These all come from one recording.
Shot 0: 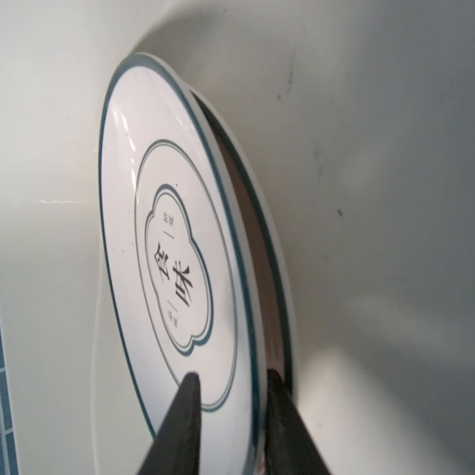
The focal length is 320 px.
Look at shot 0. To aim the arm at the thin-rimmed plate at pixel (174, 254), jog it 2 cm to the left and 0 cm up.
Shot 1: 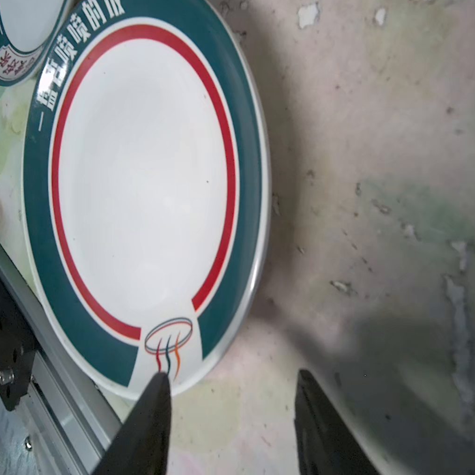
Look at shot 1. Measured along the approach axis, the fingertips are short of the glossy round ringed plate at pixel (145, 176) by 9 cm.
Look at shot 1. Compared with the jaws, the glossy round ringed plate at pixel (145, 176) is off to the left.
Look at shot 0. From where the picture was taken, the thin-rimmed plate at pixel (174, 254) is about 14 cm away.
